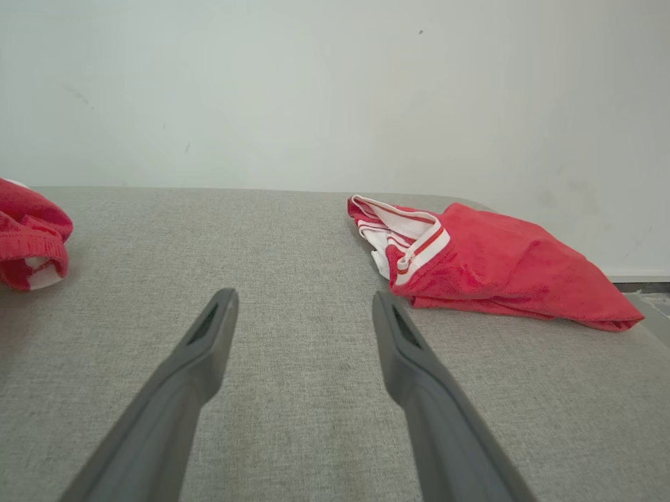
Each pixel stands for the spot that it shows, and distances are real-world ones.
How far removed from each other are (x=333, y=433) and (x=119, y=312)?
15.7 centimetres

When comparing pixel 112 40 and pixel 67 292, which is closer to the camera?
pixel 67 292

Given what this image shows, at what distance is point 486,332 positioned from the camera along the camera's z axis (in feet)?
0.83

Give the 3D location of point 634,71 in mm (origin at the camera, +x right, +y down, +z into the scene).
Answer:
(543, -326, 636)

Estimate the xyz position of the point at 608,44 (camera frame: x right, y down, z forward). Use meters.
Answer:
(0.471, -0.355, 0.601)

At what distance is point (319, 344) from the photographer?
0.22 metres

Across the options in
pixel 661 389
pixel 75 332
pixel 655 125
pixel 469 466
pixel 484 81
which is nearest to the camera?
pixel 469 466

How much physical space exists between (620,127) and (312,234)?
72.8cm

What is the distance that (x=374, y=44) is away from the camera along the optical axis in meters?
0.54

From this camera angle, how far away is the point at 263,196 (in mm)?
377

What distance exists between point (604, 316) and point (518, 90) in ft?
1.64

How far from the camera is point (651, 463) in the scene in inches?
7.40

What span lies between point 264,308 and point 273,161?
1.447 feet

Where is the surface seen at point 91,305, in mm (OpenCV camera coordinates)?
(-164, 37, 218)

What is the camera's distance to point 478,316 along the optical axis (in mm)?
264

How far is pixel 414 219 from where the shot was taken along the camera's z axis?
0.927 feet

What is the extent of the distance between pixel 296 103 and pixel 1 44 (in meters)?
0.45

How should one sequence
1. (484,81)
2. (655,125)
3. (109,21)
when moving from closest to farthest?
(109,21) < (484,81) < (655,125)

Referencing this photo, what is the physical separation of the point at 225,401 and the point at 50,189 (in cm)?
37.1

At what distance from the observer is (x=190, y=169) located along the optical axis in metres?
0.60

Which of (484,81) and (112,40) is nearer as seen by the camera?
(112,40)

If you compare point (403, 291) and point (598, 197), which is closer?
point (403, 291)

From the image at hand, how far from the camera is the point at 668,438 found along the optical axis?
20.2 centimetres
